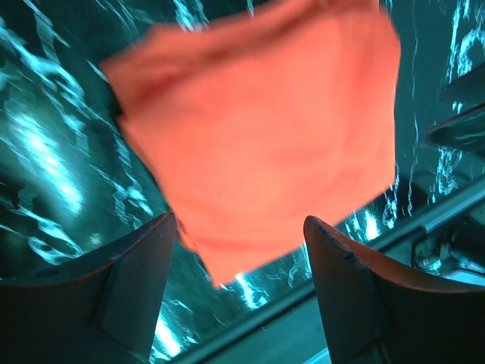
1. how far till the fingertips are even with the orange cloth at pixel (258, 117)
Roughly 10.3 cm.
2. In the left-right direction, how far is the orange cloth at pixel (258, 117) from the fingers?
Right by 1.3 cm.
